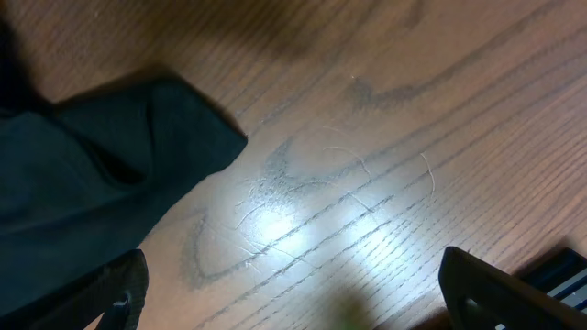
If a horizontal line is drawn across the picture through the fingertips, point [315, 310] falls below it.
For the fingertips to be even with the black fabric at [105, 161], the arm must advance 97 mm.
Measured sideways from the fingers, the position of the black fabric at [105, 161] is 117 mm to the left.
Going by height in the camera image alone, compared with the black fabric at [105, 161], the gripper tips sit lower.
